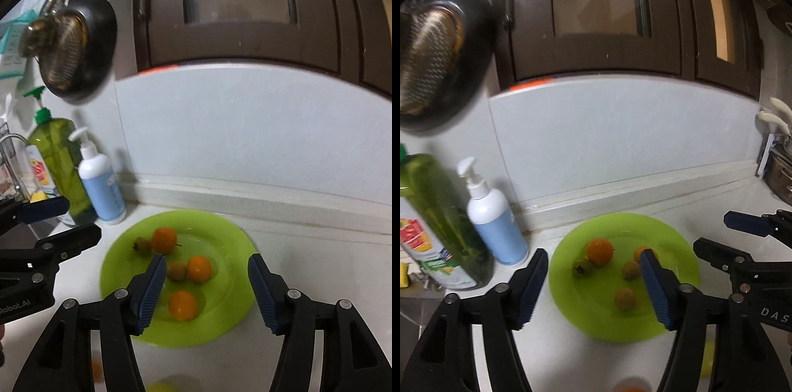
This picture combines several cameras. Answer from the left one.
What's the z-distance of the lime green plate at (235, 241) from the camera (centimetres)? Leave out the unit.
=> 26.2
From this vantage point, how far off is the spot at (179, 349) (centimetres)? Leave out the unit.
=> 15.9
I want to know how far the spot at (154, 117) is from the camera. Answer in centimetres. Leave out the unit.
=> 28.2
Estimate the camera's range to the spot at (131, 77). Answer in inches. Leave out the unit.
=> 9.8
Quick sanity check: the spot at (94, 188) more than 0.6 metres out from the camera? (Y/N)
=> N
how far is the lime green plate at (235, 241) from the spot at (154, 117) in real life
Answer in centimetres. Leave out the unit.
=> 23.1
